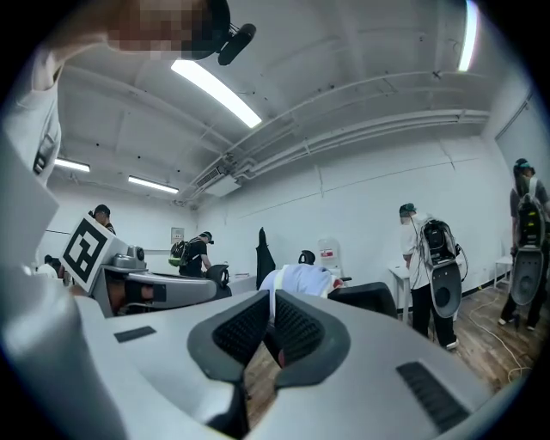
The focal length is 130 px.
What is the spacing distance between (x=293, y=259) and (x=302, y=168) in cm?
168.0

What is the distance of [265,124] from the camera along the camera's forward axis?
1.518m

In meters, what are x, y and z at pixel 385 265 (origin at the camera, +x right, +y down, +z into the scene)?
(1.545, 0.605, 1.450)

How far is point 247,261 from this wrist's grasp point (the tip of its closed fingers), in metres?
2.805

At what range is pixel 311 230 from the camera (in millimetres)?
2102

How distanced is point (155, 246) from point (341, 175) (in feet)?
15.818

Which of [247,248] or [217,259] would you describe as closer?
[247,248]

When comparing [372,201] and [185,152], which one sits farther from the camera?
[185,152]

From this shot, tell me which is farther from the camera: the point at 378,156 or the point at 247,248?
the point at 247,248

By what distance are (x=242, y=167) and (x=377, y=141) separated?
2520 mm

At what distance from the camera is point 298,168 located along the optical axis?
238.7 centimetres

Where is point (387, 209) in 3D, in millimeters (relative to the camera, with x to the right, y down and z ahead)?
(1622, -198, 1536)

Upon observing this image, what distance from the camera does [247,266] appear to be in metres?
2.713

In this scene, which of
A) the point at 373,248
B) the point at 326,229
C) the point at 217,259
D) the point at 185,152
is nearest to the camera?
the point at 373,248

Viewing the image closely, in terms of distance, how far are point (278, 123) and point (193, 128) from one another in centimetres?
155.7

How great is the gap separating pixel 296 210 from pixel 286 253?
77.3cm

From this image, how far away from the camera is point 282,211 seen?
8.030ft

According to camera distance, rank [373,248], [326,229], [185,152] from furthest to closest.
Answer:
[185,152]
[326,229]
[373,248]

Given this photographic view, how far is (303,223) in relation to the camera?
2.192 metres

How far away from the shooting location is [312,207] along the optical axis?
215.1 cm

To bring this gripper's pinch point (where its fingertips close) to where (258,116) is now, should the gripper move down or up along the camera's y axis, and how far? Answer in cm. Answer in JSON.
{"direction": "up", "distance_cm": 133.5}

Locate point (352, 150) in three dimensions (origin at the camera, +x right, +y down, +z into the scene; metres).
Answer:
(1.337, -1.245, 1.878)

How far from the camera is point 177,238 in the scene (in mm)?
3519

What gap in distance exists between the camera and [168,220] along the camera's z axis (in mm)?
3389

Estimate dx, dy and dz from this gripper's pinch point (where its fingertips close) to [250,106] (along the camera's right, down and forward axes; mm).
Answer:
(-274, -1369, 1065)

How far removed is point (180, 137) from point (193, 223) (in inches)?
115.78

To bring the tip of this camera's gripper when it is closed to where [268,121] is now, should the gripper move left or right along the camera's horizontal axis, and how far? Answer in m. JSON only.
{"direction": "left", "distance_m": 0.084}
